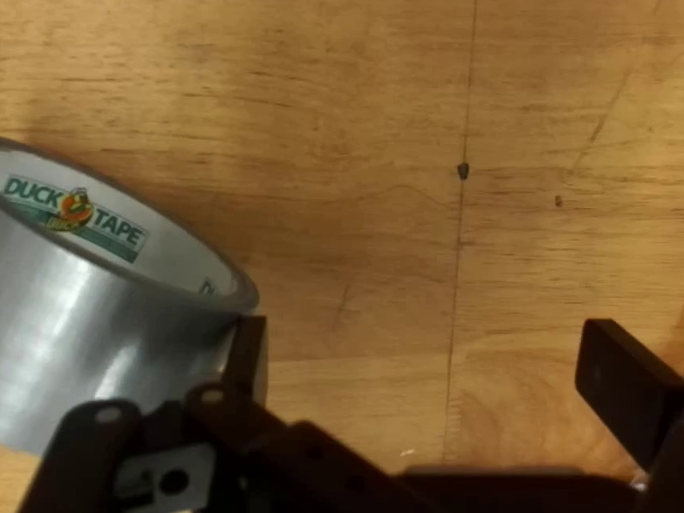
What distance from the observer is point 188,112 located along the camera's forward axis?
0.665 feet

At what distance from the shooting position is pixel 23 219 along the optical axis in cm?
12.3

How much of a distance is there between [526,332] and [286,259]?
0.106 metres

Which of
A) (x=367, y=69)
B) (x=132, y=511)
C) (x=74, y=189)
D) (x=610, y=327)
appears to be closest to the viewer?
(x=132, y=511)

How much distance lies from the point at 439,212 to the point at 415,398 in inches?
3.11

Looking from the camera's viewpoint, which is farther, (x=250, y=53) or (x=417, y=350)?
(x=417, y=350)

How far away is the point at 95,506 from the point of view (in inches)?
3.31

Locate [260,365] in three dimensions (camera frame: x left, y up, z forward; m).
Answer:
(0.019, -0.025, 0.136)

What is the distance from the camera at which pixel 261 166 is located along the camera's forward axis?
0.696ft

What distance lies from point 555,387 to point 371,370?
8.3cm

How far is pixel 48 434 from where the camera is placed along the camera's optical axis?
0.419 feet

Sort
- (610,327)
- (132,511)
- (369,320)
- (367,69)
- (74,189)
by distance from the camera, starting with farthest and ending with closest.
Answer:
(369,320) → (367,69) → (74,189) → (610,327) → (132,511)

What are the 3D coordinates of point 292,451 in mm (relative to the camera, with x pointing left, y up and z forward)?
(8, -31, 91)

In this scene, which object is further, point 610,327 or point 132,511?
point 610,327

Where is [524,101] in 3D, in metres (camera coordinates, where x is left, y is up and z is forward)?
(-0.068, 0.059, 0.224)

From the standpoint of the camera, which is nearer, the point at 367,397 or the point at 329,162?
the point at 329,162

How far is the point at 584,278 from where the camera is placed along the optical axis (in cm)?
24.8

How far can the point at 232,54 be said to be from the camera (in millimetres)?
201

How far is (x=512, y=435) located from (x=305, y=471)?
0.197 metres

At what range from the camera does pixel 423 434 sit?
0.253 meters

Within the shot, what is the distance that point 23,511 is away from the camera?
0.083 m

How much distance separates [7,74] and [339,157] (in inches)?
4.53

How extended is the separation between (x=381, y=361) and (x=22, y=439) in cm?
14.3
